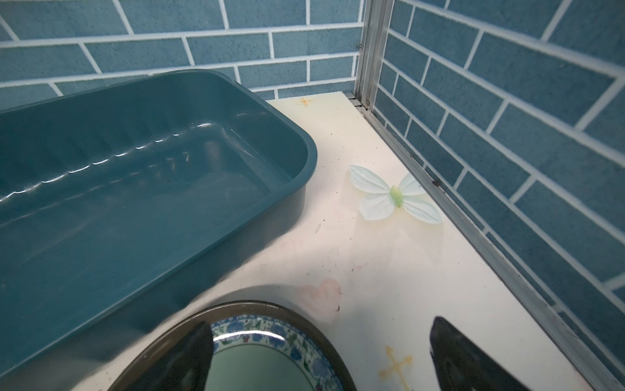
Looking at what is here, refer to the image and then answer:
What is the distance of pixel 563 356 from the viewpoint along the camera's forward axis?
16.0 cm

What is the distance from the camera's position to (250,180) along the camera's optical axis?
248 mm

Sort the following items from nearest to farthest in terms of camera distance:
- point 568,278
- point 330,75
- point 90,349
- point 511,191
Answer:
point 90,349, point 568,278, point 511,191, point 330,75

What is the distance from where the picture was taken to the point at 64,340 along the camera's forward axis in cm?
9.0

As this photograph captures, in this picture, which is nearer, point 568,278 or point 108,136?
point 568,278

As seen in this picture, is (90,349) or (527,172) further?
(527,172)

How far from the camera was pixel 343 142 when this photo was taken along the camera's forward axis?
0.316 metres

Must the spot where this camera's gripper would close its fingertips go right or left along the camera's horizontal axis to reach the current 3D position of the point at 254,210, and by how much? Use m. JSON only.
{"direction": "left", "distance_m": 0.037}

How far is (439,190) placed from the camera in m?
0.329

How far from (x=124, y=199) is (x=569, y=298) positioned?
1.475 ft

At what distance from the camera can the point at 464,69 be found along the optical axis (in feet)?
0.886

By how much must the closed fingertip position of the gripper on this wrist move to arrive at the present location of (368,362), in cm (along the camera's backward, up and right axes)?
(-5.5, -5.0, 3.5)

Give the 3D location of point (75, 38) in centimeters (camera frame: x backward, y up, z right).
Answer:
(-28.8, 20.4, -31.7)

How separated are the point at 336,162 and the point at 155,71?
0.313 meters

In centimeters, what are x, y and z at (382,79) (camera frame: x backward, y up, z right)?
(-42.2, 22.4, 12.5)

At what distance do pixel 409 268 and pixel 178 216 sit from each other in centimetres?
22.5

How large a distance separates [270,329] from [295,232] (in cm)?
8.5

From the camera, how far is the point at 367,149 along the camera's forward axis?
307 mm

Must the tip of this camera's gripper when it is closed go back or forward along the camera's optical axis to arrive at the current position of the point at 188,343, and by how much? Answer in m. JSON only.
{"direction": "back", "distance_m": 0.019}

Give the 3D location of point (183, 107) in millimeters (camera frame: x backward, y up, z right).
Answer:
(-272, 112, -167)

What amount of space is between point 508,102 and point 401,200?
14.3 cm

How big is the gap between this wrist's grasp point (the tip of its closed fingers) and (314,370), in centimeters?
6.7

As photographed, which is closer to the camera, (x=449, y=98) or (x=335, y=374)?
(x=335, y=374)

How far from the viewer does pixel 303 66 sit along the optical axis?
1.316ft

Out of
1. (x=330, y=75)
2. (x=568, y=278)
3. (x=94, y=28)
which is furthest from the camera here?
(x=330, y=75)

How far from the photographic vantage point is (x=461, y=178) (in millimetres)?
297

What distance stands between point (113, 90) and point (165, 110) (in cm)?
4.6
